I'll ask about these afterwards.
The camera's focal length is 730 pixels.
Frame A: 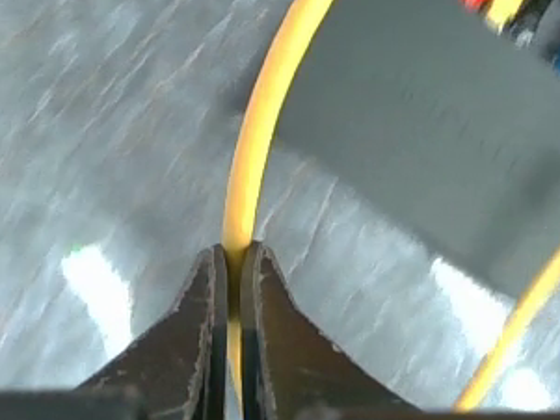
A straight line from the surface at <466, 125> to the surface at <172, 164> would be 13.6 cm long.
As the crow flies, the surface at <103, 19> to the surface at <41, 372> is 16.5 cm.
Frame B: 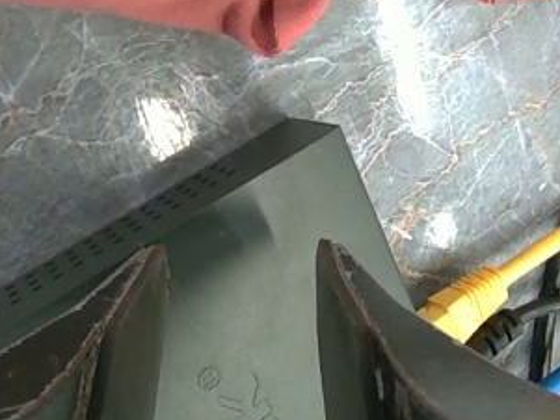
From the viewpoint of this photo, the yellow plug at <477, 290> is 21.0 cm away.
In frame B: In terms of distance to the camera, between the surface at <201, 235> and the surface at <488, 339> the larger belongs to the surface at <488, 339>.
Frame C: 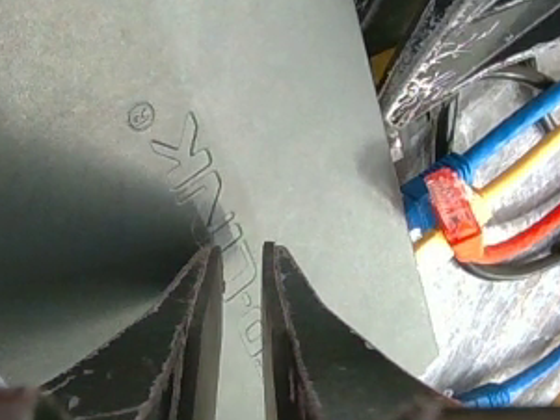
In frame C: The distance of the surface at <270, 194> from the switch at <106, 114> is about 4.4 cm.
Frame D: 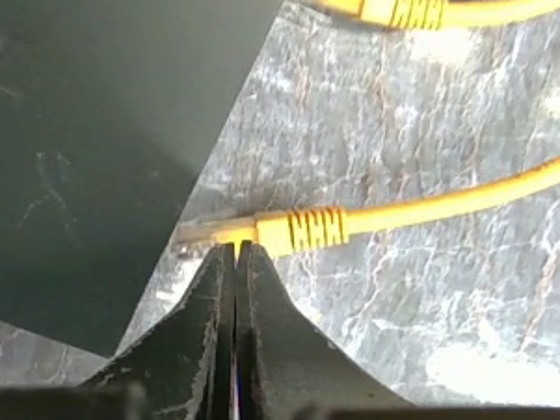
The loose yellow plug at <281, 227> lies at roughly 17.8 cm from the camera.
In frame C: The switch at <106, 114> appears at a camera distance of 12.5 cm.
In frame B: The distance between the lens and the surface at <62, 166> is 16.5 cm.
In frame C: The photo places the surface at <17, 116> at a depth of 11.5 cm.
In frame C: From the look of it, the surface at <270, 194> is 15.7 cm from the camera.
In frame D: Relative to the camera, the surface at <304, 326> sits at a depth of 10.4 cm.
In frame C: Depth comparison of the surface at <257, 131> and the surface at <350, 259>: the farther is the surface at <350, 259>.
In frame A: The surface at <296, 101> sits 32.1 cm from the camera.
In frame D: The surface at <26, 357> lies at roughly 17.9 cm from the camera.
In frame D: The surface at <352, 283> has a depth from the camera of 20.5 cm.
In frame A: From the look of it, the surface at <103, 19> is 32.9 cm from the camera.
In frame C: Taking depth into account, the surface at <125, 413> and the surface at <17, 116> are 6.3 cm apart.
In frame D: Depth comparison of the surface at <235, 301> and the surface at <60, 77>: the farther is the surface at <60, 77>.
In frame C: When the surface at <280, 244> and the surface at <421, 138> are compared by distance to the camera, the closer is the surface at <280, 244>.
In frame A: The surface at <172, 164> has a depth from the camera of 33.9 cm.
